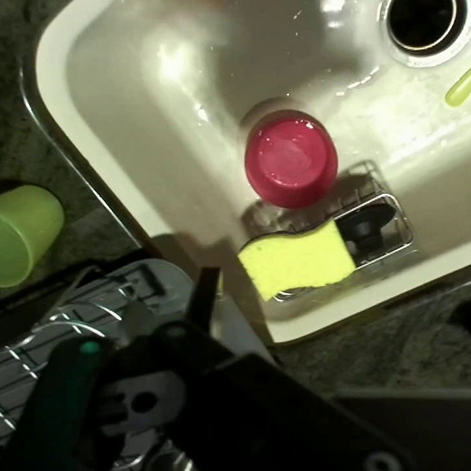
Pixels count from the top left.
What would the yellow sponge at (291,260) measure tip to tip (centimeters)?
~11 cm.
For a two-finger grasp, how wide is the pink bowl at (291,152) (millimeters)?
~122 mm.
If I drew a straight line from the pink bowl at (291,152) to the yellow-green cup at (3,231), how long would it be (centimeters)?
~36 cm.
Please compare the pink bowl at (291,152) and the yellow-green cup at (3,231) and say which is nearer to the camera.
The yellow-green cup.
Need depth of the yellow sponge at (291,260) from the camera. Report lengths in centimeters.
~54 cm.
